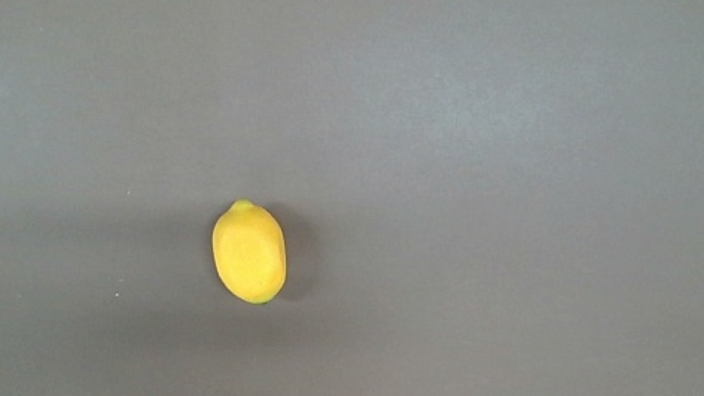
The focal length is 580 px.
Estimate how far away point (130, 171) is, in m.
0.522
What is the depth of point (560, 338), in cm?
54.9
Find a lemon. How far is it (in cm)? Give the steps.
Position in the image: (247, 234)
Edges: (249, 201), (249, 301)
Size in pixels = 301 - 201 = 100 px
True size ≈ 8.6 cm
Distance = focal length × true size / size in pixels = 580 × 8.6 / 100 = 49.9 cm
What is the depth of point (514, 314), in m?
0.545
